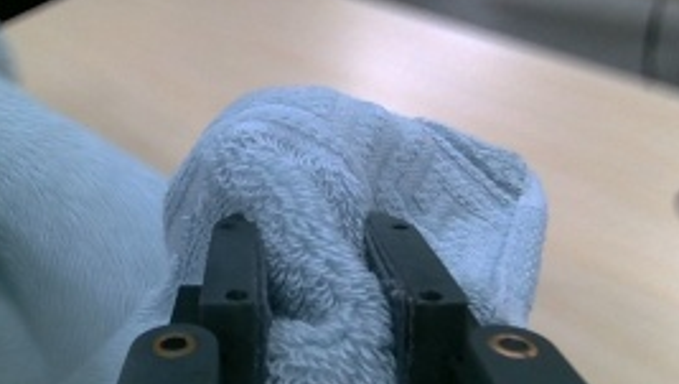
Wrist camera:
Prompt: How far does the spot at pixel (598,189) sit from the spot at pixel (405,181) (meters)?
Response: 0.230 meters.

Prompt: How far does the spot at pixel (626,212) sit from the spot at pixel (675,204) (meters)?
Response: 0.026 meters.

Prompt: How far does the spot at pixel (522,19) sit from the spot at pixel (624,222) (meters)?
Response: 1.570 meters.

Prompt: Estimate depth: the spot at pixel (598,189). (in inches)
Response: 12.7 inches.

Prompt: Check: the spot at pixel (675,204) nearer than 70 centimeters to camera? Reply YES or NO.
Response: YES.

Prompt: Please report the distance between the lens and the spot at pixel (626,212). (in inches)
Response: 12.2 inches.

